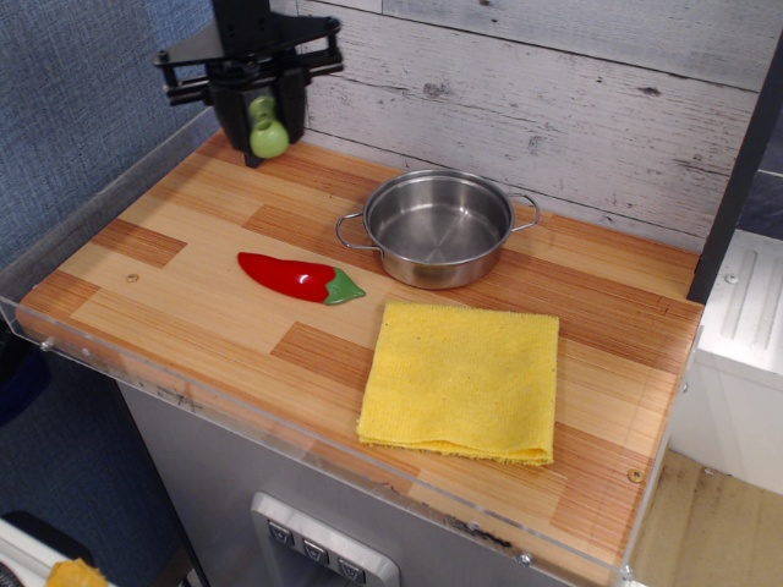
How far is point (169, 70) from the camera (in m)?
0.401
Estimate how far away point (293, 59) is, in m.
0.415
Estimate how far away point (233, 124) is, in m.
0.426
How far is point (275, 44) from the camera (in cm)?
40.1
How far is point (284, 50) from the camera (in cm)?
41.6
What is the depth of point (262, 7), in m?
0.381
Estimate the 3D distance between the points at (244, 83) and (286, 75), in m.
0.026
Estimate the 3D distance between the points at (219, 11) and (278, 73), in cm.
5.3
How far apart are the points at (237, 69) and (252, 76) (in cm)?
1.1
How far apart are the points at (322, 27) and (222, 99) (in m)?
0.068
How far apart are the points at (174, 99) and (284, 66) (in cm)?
6.4
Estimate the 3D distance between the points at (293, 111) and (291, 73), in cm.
2.5
